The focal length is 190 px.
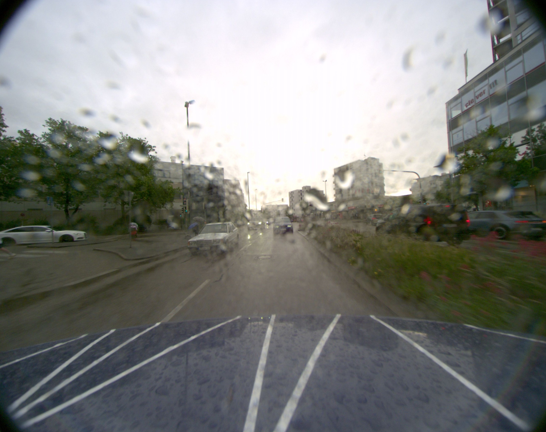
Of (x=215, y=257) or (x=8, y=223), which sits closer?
(x=215, y=257)

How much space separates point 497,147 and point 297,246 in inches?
882

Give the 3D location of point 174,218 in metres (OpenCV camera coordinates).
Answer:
(-19.59, 0.40, 38.49)

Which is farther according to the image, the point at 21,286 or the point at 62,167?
the point at 62,167

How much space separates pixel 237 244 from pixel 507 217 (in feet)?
47.4

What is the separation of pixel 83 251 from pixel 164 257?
20.9 feet

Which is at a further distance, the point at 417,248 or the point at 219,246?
the point at 219,246

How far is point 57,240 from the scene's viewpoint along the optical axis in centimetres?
1480

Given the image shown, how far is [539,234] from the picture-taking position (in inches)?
355

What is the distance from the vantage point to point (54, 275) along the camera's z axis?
21.9 feet

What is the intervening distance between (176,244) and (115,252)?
3.56 metres

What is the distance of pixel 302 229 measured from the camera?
18357mm

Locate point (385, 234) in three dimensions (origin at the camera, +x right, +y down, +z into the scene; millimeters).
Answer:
(6200, 1009, 10507)

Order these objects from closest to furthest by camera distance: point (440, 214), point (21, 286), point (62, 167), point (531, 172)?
point (21, 286)
point (440, 214)
point (531, 172)
point (62, 167)

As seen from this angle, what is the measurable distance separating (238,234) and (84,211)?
135 ft

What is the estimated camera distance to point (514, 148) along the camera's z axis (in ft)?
56.4

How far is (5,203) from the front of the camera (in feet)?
103

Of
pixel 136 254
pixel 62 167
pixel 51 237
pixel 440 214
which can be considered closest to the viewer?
pixel 440 214

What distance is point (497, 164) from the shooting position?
16798 millimetres

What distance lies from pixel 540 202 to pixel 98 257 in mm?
36322

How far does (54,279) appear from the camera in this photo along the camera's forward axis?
6.08 meters

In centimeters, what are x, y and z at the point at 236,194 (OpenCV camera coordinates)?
(-1198, -730, 6442)

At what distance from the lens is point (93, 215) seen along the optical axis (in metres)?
36.7
